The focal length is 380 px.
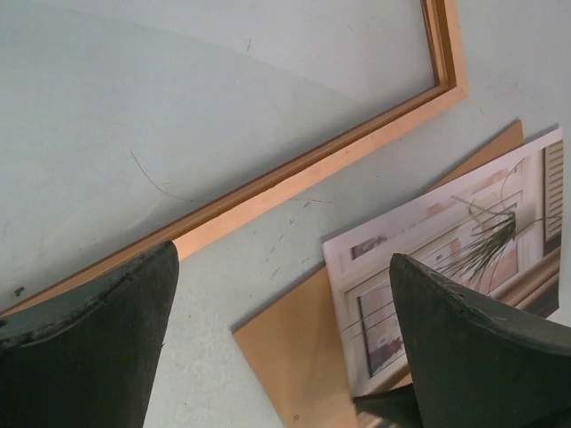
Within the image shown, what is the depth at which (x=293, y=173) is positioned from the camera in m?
0.285

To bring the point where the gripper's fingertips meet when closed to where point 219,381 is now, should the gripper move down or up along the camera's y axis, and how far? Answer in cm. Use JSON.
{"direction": "down", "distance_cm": 11.5}

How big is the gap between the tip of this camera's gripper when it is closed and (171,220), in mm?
135

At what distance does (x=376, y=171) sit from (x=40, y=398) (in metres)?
0.316

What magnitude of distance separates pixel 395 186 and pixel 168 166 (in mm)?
214

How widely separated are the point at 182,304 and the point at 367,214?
18.0 centimetres

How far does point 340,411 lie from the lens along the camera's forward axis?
385mm

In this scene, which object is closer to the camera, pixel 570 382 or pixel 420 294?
pixel 570 382

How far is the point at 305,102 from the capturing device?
0.296 m

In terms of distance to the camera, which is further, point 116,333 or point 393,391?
point 393,391

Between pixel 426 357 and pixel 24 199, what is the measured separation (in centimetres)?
22.1

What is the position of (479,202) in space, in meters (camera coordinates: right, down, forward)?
(0.222, -0.013, 0.437)

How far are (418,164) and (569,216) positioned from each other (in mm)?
346

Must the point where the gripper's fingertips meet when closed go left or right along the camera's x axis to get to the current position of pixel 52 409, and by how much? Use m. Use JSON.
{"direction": "left", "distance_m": 0.043}

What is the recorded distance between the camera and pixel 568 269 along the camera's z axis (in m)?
0.594

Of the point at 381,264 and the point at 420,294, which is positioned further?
the point at 381,264

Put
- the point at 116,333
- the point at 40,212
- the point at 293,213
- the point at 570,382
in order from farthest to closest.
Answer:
the point at 293,213 > the point at 40,212 > the point at 116,333 > the point at 570,382

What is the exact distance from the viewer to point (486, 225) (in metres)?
0.453

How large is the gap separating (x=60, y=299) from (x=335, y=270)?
27.3cm

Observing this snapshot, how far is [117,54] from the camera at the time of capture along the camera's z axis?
0.737 ft

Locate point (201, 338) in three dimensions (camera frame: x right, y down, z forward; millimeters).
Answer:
(-64, 94, 288)

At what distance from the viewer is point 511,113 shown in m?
0.438

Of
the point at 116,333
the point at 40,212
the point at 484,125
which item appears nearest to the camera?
the point at 116,333

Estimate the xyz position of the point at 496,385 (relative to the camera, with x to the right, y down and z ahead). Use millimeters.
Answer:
(41, 33, 74)

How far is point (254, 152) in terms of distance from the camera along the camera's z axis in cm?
28.2

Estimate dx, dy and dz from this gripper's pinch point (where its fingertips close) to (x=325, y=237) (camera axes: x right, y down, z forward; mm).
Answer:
(36, 2, 182)

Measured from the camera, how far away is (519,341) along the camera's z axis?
67 millimetres
